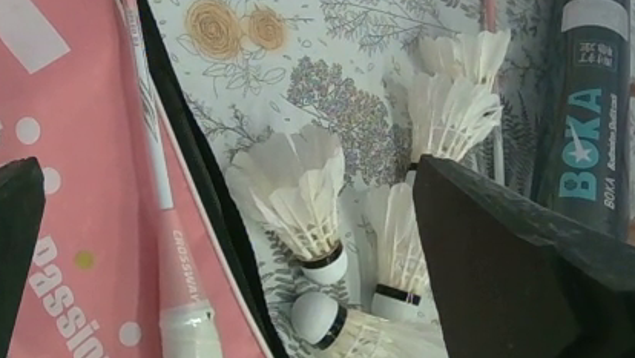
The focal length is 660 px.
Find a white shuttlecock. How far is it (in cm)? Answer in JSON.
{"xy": [281, 174], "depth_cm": 33.1}
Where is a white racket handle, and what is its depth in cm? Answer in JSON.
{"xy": [192, 341], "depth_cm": 27.7}
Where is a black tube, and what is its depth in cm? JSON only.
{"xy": [580, 180], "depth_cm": 48.0}
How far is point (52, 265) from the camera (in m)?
0.28
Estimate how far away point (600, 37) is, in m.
0.58
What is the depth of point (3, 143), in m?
0.28
